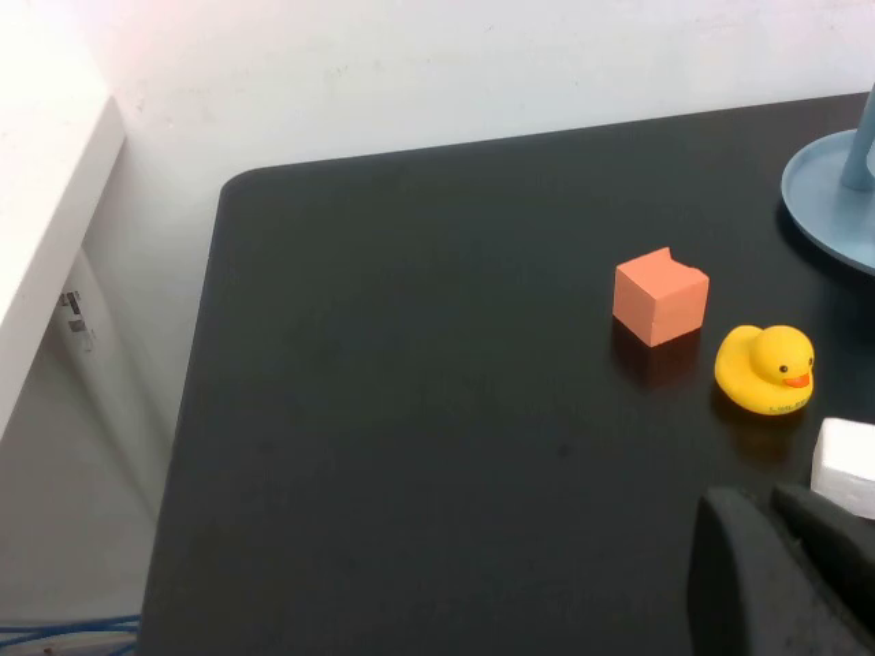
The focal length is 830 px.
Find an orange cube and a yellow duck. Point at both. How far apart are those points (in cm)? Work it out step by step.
Orange cube: at (661, 294), depth: about 47.5 cm
Yellow duck: at (763, 368), depth: about 43.7 cm
Gap in the image plane: about 5.9 cm
Depth gap = 47.5 - 43.7 = 3.8 cm
Distance = sqrt(gap in the image plane^2 + depth gap^2) = sqrt(5.9^2 + 3.8^2) = 7.0 cm
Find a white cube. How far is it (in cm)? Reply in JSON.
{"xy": [842, 468], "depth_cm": 39.1}
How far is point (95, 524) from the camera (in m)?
1.022
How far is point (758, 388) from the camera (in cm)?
44.0
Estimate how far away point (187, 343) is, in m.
0.842
